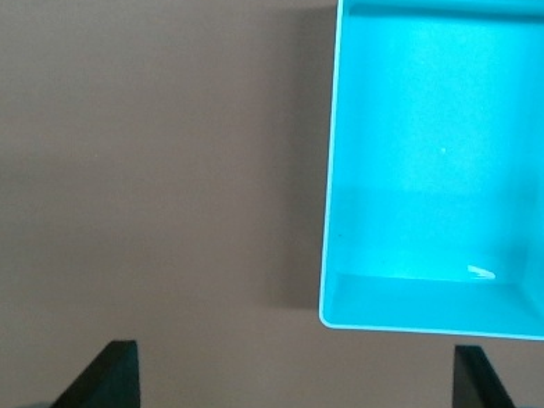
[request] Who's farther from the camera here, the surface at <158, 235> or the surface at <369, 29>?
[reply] surface at <158, 235>
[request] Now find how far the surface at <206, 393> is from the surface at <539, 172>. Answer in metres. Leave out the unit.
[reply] 0.465
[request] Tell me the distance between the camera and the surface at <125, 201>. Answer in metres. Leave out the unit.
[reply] 0.616
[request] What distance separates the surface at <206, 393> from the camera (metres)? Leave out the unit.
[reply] 0.679
